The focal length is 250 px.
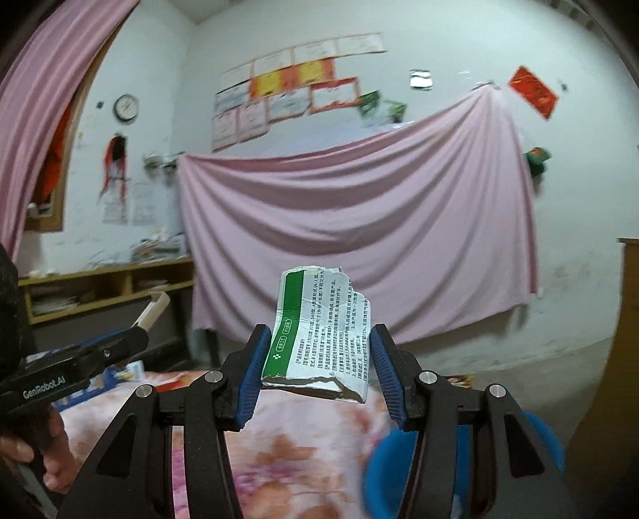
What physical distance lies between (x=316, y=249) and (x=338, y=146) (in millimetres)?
497

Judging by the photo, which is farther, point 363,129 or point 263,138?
point 263,138

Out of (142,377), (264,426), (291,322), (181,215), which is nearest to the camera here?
(291,322)

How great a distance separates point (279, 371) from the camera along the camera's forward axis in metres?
0.096

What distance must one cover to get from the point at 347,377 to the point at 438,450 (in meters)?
0.056

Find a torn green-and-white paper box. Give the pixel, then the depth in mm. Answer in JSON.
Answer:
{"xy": [320, 335], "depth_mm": 113}

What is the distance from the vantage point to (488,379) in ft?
2.977

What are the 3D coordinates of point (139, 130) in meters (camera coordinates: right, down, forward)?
(-1.160, -0.889, 1.108)

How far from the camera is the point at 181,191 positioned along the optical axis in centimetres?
123.5

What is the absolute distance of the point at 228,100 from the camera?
124.7cm

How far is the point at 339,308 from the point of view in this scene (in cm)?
12.1

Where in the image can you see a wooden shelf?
(104, 288)

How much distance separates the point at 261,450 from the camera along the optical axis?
0.215m

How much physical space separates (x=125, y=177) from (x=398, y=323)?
5.551ft

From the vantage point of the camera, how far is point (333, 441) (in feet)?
0.754

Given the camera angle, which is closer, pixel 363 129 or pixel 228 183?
pixel 363 129

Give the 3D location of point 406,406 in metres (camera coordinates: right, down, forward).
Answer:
(0.029, 0.045, 0.066)

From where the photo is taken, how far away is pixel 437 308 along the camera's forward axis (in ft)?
3.181

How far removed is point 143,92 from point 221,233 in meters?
1.259
